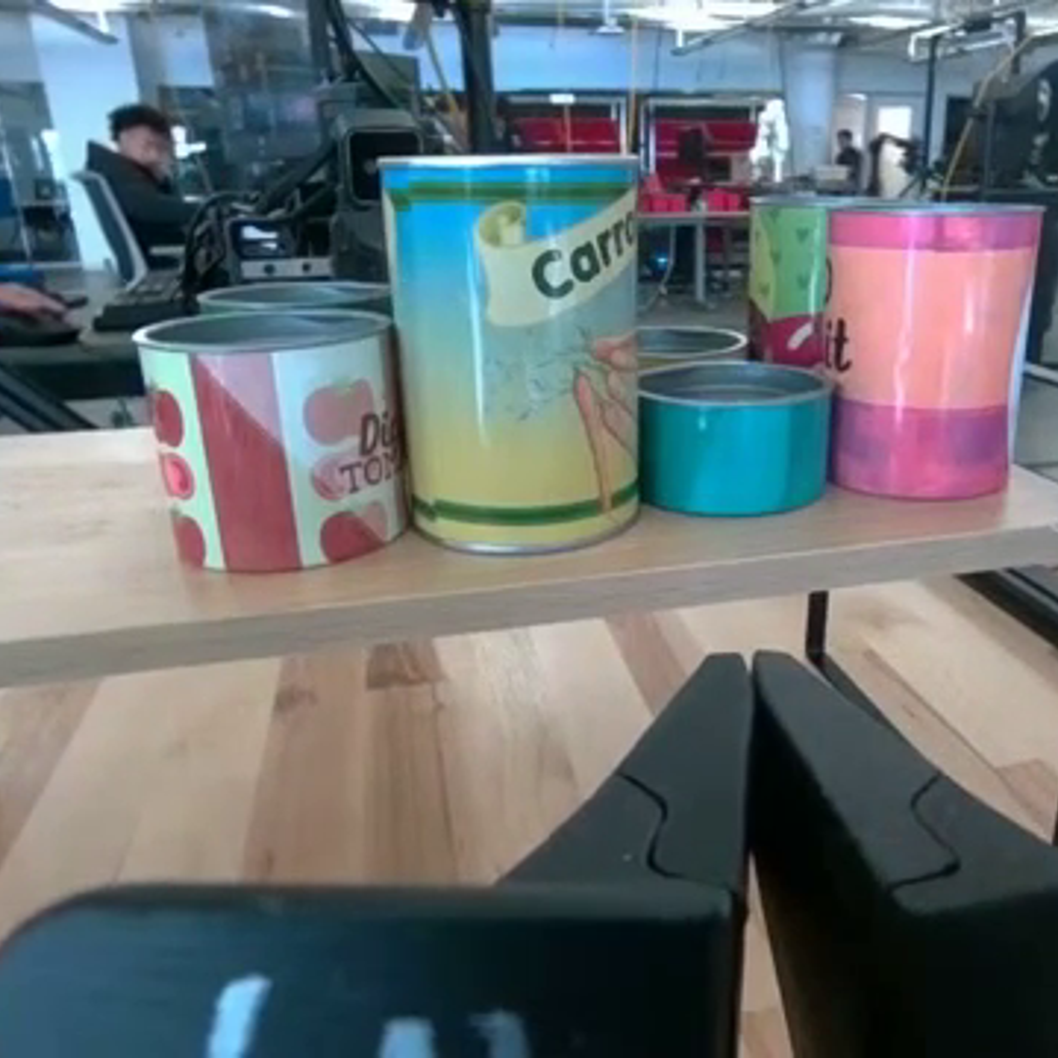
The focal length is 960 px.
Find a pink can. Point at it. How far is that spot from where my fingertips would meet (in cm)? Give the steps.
Where the fingertips would meet: at (749, 698), depth ~ 10.9 cm
Pink can: at (927, 263), depth ~ 26.4 cm
Forward = object depth - fingertip depth = 26.4 - 10.9 = 15.5 cm
Right of the fingertips ~ 6.5 cm
Down from the fingertips ~ -9.5 cm
Total distance = sqrt(forward**2 + right**2 + down**2) = sqrt(15.5**2 + 6.5**2 + (-9.5)**2) = 19.3 cm
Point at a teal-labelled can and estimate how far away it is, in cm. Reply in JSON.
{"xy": [739, 415], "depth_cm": 26.6}
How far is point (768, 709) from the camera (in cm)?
8.7
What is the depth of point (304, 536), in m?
0.24
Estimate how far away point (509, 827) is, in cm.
37.5
